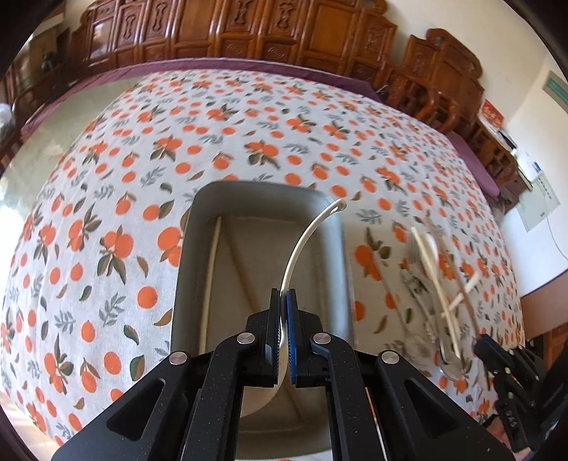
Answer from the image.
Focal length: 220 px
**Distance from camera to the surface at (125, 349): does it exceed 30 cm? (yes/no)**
no

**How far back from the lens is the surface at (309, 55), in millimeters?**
822 mm

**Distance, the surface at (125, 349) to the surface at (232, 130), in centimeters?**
31.4 cm

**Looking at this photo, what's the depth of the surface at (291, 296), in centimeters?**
11.2 cm

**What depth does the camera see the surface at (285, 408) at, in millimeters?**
144 mm

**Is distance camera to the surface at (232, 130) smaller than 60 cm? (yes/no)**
yes

